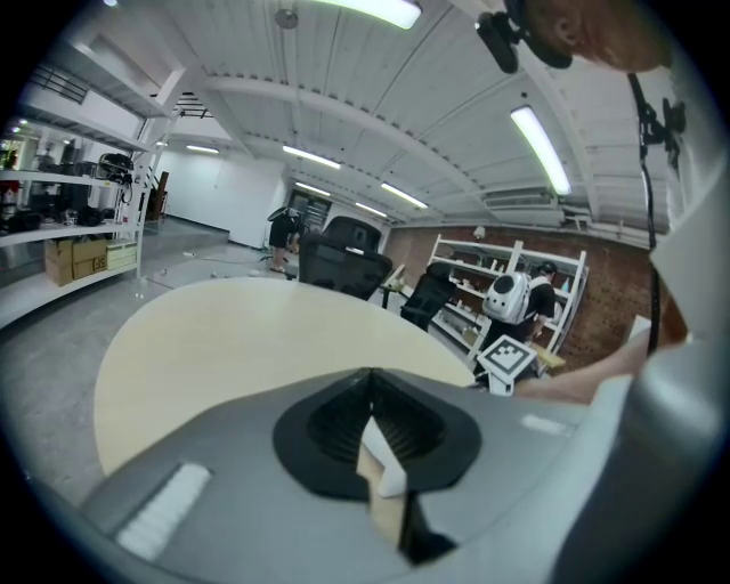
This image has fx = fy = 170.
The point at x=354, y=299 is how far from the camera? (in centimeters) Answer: Approximately 80 centimeters.
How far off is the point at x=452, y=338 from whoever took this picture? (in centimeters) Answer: Looks like 271 centimeters.
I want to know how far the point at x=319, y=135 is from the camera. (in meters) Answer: Roughly 2.21 meters.
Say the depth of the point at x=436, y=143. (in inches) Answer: Around 68 inches.
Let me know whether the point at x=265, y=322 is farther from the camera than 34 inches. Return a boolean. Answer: false
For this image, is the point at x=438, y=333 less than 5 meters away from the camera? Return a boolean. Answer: true
